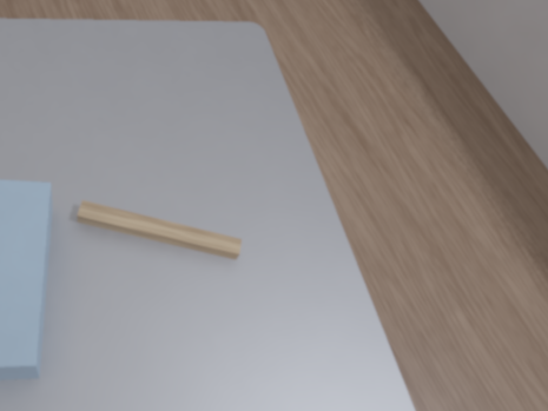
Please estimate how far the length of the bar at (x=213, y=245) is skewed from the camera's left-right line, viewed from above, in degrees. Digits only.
5

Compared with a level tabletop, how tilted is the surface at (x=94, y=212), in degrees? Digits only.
1

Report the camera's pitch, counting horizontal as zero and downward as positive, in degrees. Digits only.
55

